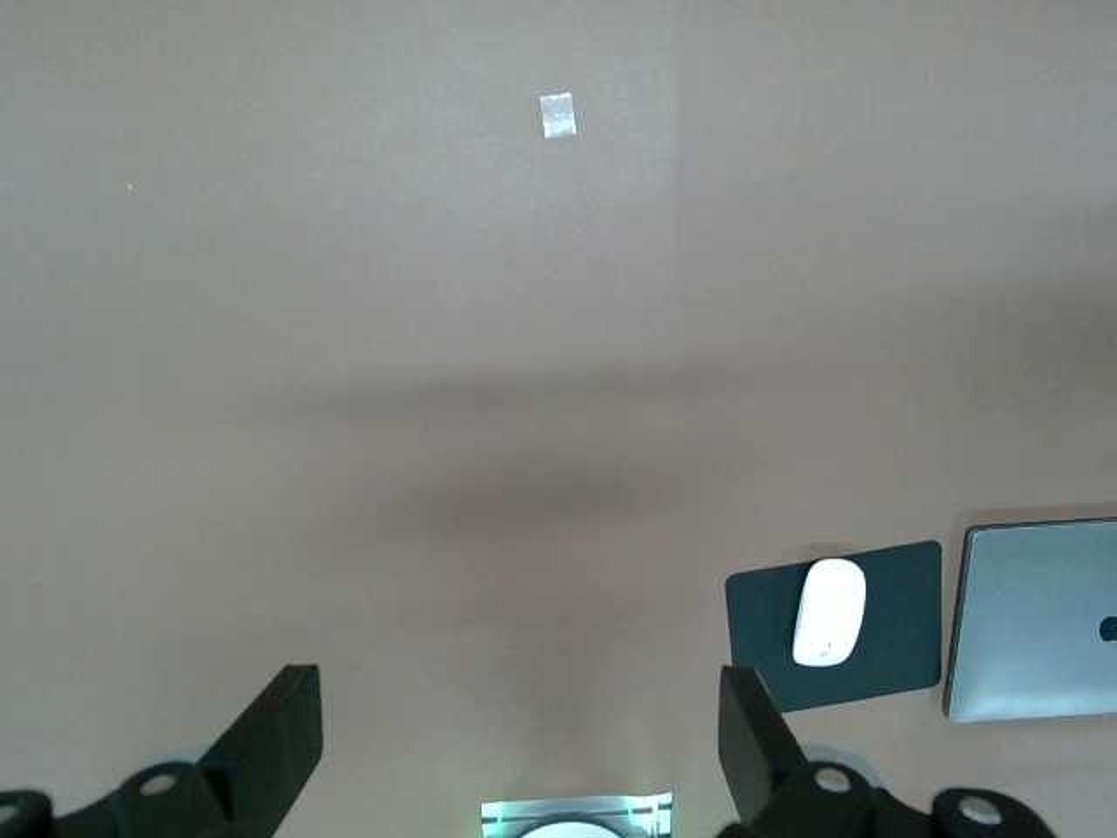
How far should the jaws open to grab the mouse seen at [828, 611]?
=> approximately 6.0 centimetres
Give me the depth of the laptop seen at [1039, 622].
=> approximately 65.0 centimetres
